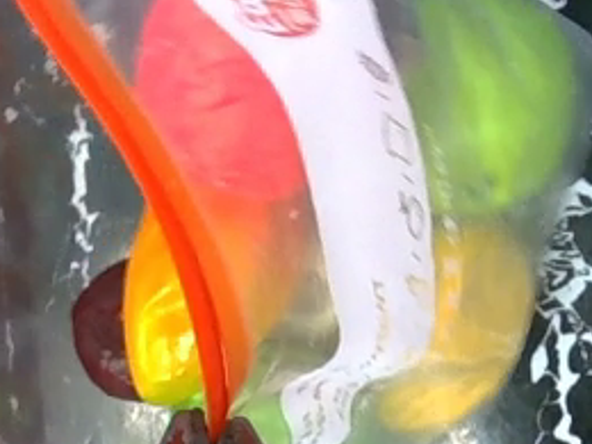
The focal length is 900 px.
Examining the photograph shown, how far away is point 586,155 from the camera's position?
14.63 inches

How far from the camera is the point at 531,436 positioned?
0.38 m

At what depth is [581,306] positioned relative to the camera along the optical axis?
0.38 m

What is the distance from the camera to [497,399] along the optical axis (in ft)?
1.26

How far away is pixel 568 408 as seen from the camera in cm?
37.8

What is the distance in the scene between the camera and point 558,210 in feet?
1.22

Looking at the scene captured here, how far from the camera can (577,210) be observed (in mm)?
373

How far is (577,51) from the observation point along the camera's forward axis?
0.36m
